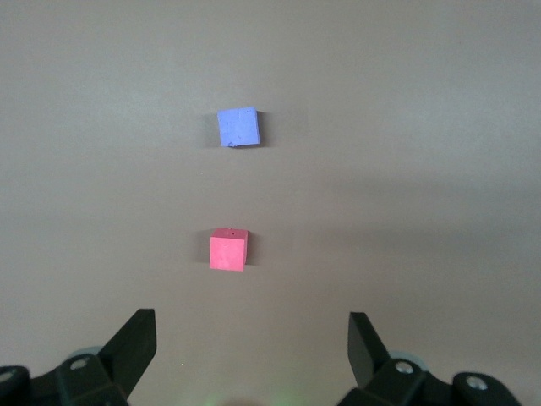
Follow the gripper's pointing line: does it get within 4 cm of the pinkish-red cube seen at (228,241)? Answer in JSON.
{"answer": false}
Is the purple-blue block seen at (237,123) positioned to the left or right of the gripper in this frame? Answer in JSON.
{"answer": "left"}
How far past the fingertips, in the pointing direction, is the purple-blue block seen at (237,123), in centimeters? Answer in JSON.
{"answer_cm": 38.4}
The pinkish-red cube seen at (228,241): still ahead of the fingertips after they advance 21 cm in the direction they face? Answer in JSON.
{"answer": true}
